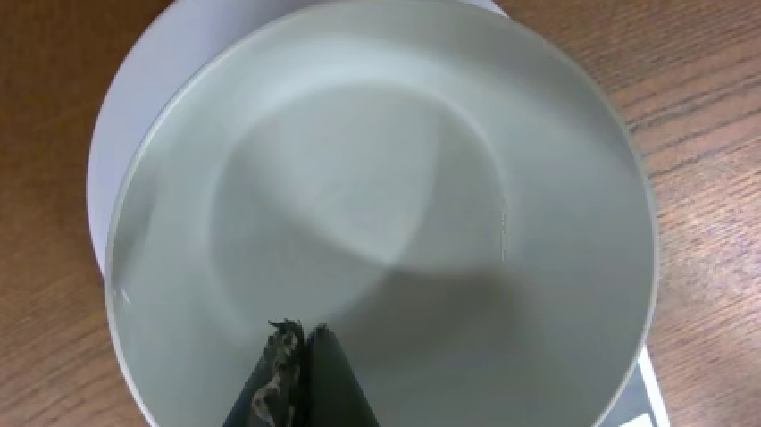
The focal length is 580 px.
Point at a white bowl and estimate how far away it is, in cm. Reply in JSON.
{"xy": [388, 190], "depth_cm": 16.9}
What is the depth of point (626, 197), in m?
0.132
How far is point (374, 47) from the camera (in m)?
0.148
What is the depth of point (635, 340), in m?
0.129
